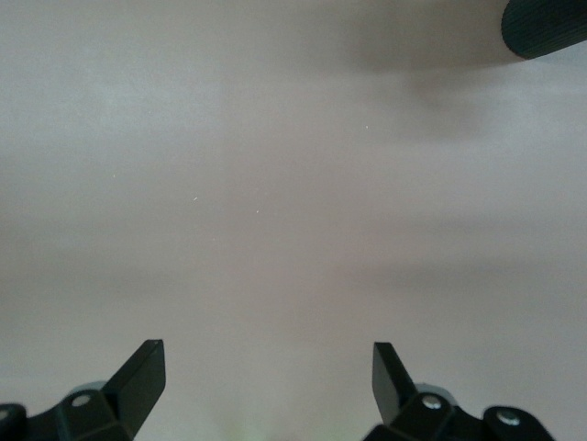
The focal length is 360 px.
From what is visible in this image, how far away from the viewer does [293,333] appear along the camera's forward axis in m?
0.608

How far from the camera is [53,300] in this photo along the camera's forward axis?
1.970ft

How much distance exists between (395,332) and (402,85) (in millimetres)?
397

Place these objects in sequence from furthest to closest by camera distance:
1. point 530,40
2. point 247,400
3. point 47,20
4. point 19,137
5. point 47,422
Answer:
point 247,400 > point 19,137 > point 47,20 > point 530,40 > point 47,422

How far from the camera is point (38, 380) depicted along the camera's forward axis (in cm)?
63.5

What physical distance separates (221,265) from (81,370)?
330mm

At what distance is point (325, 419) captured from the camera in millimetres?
645

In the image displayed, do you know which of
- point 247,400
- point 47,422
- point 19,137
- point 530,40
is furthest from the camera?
point 247,400

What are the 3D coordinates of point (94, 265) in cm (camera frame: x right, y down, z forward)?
(-33.5, 7.1, 58.5)

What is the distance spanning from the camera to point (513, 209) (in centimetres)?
55.6

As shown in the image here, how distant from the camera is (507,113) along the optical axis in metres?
0.525

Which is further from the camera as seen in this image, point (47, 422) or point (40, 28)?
point (40, 28)

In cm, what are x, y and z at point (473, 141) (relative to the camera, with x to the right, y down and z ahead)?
(27.0, -12.1, 53.5)

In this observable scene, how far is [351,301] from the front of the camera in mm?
593

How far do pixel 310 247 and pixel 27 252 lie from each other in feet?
1.538

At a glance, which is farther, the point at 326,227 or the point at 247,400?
the point at 247,400

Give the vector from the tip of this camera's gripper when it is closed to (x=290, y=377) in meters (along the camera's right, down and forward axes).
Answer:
(0.001, 0.215, 0.463)

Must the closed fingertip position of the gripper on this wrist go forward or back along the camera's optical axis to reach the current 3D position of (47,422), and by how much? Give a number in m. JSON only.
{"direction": "back", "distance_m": 0.060}

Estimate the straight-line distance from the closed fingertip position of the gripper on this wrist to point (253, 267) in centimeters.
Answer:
42.3

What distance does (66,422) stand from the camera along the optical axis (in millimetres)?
98

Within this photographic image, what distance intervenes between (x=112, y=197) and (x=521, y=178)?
64.2 centimetres

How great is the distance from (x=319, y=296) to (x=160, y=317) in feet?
0.897

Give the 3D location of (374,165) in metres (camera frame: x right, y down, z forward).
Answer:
(0.121, -0.086, 0.544)

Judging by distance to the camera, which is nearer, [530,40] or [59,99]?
[530,40]

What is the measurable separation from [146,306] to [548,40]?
2.281 feet

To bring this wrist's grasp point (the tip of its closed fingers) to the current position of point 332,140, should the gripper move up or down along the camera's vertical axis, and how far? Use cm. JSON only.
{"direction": "up", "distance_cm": 18.3}

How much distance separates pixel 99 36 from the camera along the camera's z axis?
20.06 inches
